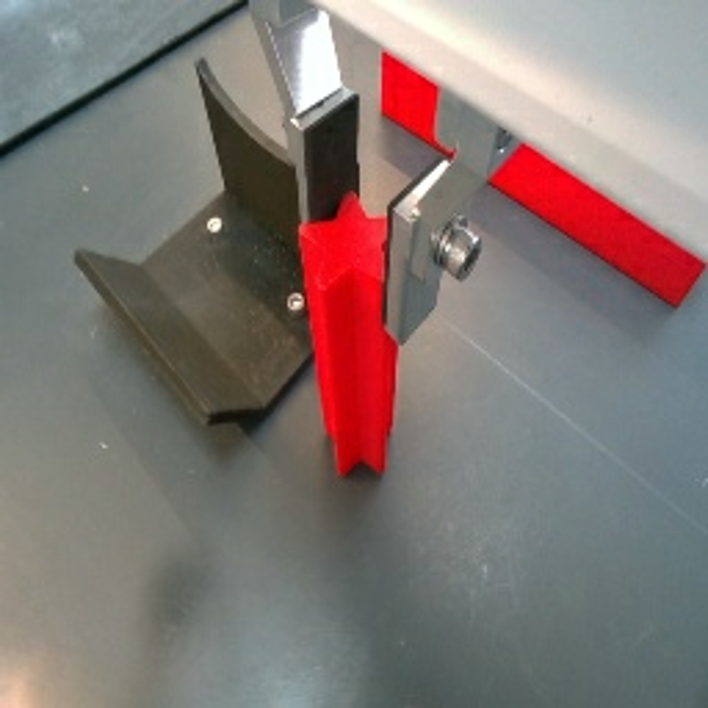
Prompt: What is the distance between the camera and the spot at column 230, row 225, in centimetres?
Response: 28.3 centimetres

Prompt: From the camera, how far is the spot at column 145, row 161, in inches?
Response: 12.9 inches

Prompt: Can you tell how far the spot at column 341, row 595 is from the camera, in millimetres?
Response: 189 millimetres

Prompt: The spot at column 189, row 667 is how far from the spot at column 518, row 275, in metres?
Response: 0.235 metres

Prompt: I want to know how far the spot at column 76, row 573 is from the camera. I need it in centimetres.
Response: 19.7 centimetres

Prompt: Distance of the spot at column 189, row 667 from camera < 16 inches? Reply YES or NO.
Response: YES

